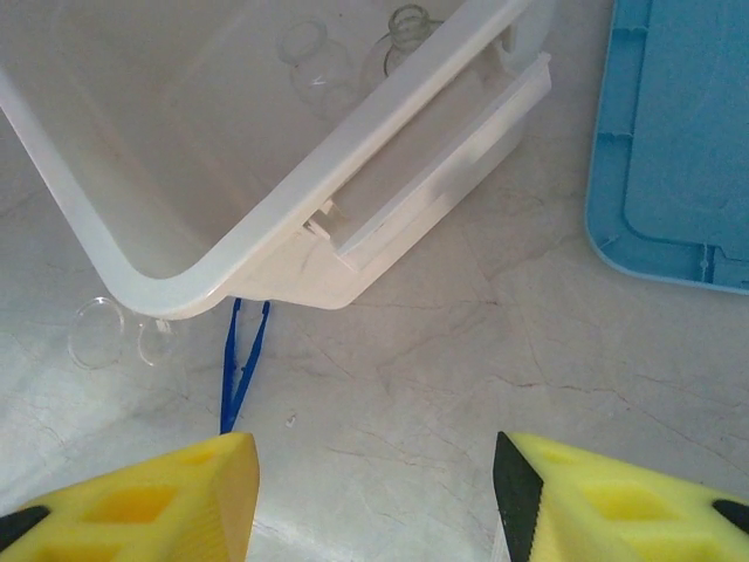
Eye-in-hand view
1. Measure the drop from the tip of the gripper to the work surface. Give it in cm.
The drop is 20.6 centimetres.
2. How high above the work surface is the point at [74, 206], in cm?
It's 17.2 centimetres up.
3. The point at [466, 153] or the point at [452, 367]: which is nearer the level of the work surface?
It's the point at [452, 367].
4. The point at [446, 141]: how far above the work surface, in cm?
Its height is 16.2 centimetres.
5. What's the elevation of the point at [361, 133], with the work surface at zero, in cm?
Its height is 17.1 centimetres.
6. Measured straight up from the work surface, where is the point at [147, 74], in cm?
Its height is 2.5 centimetres.
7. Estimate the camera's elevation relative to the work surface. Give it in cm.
It's 30.0 centimetres up.
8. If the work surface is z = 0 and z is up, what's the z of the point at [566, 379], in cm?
It's 0.0 centimetres up.
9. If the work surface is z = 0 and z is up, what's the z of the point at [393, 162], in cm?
It's 15.7 centimetres up.
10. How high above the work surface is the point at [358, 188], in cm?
Its height is 15.7 centimetres.
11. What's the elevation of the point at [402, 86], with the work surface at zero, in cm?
It's 17.1 centimetres up.
